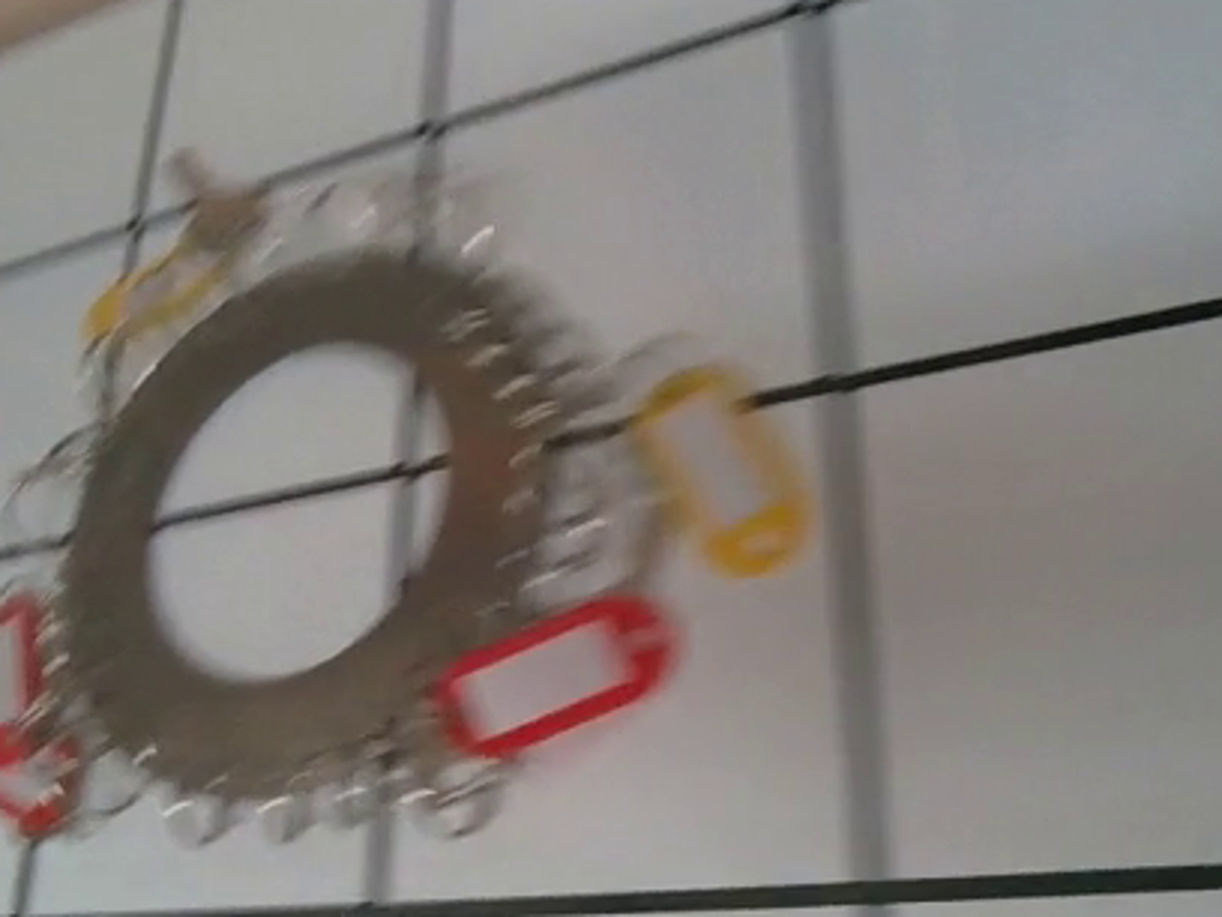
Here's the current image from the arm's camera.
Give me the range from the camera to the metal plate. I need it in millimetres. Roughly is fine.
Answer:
Approx. 270 mm
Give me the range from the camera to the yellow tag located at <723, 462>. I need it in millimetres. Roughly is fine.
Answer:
Approx. 239 mm
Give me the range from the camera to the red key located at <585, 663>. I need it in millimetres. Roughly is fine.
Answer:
Approx. 237 mm
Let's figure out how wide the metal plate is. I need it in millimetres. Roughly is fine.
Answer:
Approx. 140 mm
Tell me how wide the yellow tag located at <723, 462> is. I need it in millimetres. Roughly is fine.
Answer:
Approx. 25 mm
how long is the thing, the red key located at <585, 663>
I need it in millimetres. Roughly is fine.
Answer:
Approx. 51 mm
